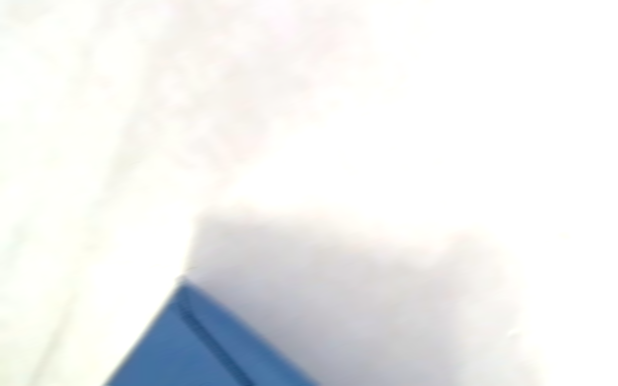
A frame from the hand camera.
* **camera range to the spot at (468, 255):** 154mm.
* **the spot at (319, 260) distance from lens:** 164mm.
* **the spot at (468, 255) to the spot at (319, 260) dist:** 48mm.
